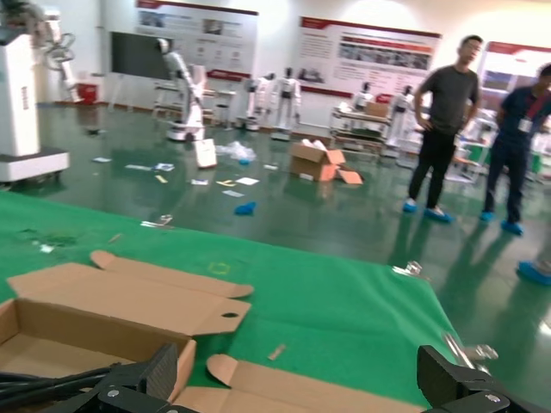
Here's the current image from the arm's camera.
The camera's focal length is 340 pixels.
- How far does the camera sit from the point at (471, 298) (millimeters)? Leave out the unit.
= 2179
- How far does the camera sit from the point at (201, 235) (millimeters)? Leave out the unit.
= 789
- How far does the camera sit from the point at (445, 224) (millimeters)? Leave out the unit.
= 3483
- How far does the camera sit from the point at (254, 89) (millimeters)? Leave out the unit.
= 6294
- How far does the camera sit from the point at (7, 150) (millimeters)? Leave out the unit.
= 2667
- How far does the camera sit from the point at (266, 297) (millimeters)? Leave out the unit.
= 595
